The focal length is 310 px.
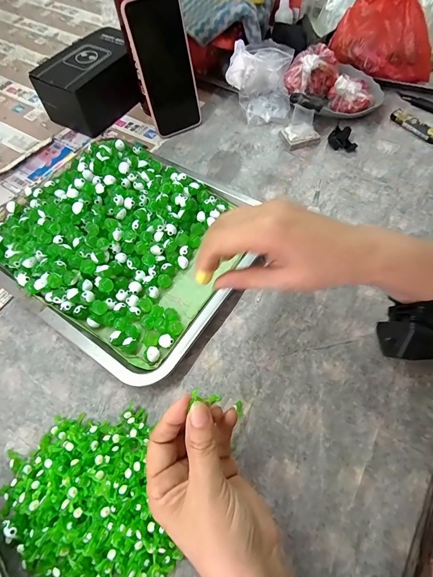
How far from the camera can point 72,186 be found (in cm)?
38.1

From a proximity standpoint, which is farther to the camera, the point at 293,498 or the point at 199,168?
the point at 199,168

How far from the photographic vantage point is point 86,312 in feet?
1.10

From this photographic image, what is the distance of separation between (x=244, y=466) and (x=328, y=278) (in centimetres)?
17.7

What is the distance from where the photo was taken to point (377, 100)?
0.47m

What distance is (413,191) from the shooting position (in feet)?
1.33

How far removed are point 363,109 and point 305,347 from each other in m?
0.39

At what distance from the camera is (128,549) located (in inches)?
9.00

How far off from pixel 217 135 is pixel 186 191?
0.15 metres

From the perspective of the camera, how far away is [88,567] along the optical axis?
0.23 meters

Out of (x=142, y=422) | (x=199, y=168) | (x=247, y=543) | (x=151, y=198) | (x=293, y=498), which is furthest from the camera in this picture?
(x=199, y=168)

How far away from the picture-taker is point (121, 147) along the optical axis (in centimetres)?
42.9

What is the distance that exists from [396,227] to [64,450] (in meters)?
0.43

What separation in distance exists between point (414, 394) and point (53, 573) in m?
0.33

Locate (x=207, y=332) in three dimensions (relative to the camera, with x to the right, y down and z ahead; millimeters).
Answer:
(-9, 47, 325)

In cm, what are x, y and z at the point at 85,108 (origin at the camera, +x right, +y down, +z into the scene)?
(-19.8, -27.2, 46.5)

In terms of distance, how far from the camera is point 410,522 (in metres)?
0.24

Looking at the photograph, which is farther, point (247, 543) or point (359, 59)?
point (359, 59)

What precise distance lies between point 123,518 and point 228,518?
10.9 centimetres

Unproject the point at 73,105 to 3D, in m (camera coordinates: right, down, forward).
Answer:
(-0.213, -0.273, 0.457)

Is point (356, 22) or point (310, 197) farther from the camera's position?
point (356, 22)

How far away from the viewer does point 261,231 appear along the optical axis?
0.645ft

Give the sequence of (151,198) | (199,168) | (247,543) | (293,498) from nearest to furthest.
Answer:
(247,543)
(293,498)
(151,198)
(199,168)
